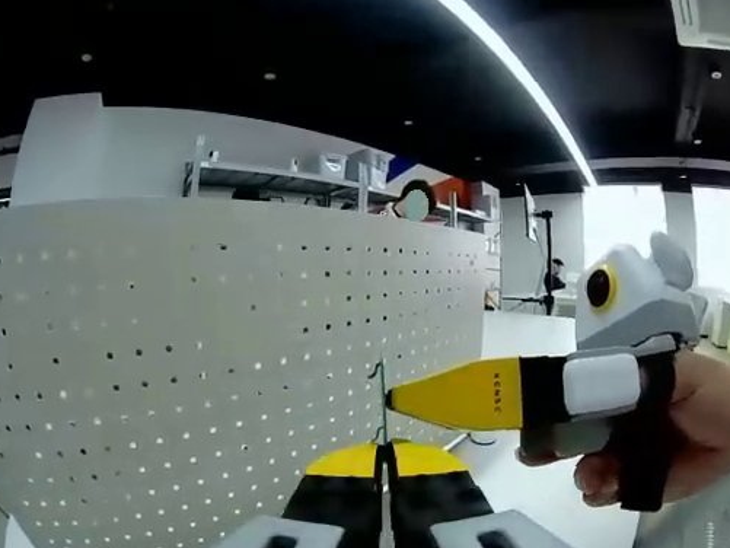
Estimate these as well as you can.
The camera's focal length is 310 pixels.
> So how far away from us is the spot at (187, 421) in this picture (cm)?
21 cm
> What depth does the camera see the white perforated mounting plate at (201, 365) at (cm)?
22 cm
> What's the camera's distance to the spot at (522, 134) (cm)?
346 cm
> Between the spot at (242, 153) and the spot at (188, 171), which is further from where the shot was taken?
the spot at (242, 153)
